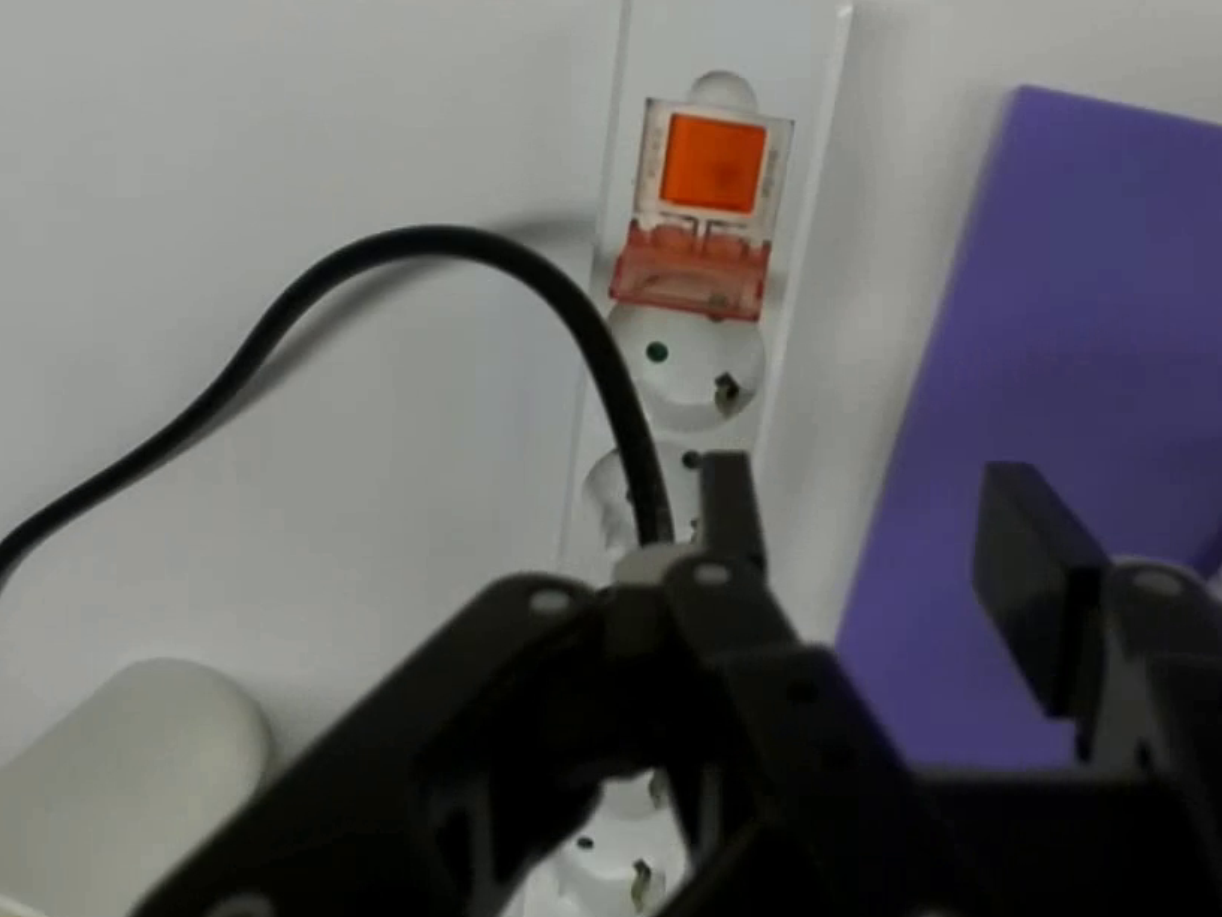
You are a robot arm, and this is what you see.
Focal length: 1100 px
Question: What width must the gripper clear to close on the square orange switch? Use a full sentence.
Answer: A gripper closing on the square orange switch needs an opening of about 21 millimeters.

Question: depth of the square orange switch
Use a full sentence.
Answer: The square orange switch lies at roughly 241 millimeters from the camera.

